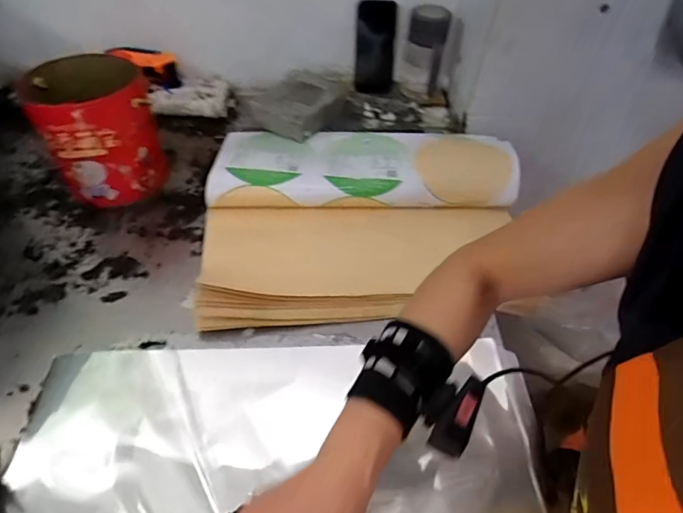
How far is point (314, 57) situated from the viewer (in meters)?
0.934

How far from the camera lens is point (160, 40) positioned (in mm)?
1041

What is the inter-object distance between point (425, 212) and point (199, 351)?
1.343ft

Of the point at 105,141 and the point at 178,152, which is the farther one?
the point at 178,152

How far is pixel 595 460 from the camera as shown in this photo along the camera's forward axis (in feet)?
1.000

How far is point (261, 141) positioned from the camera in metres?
0.806

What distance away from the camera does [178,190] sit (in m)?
0.790

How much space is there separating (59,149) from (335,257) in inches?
17.06

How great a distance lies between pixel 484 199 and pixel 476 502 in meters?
0.449

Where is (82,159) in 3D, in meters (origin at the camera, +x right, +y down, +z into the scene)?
(-0.388, -0.145, 0.679)

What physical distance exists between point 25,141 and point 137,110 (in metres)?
0.340

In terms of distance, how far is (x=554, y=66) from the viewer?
986mm

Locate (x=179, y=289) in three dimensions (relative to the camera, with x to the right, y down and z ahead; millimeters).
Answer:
(-231, 46, 647)

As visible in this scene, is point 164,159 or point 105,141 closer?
point 105,141

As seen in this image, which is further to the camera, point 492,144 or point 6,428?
point 492,144

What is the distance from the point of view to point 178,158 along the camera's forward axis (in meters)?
0.848

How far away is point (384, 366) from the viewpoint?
14.99 inches

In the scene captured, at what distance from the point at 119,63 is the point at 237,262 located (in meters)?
0.352

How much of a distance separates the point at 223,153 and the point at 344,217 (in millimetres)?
230

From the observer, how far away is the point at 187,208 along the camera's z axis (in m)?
0.747

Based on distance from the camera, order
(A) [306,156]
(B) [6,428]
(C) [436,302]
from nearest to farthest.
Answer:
1. (C) [436,302]
2. (B) [6,428]
3. (A) [306,156]

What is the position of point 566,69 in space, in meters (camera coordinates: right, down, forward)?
(0.496, -0.412, 0.999)

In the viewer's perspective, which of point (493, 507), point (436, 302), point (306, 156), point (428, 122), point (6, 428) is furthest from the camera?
point (428, 122)
